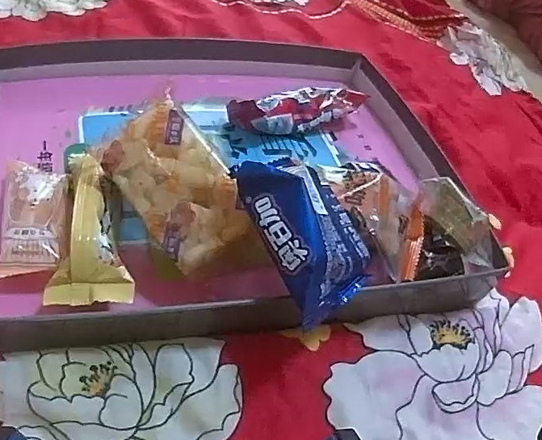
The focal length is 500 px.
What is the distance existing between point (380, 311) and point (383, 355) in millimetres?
23

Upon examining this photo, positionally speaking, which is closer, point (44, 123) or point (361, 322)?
point (361, 322)

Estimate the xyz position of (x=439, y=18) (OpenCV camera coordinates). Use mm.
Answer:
(208, -245, 546)

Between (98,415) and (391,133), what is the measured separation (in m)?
0.295

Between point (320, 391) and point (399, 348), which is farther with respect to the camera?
point (399, 348)

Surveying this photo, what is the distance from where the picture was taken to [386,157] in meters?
0.361

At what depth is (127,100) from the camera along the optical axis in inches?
13.03

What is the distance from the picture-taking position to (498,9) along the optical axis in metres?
0.748

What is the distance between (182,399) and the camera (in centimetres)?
20.0

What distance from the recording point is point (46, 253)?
21.1 centimetres

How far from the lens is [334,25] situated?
492mm

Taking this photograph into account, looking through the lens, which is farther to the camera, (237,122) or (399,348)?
(237,122)

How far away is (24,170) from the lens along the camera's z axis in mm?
253

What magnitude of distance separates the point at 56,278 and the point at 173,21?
28.9cm

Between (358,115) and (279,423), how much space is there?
0.259m

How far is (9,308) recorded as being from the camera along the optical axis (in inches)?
7.85

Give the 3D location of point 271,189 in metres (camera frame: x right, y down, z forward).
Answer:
(0.000, -0.013, 0.208)
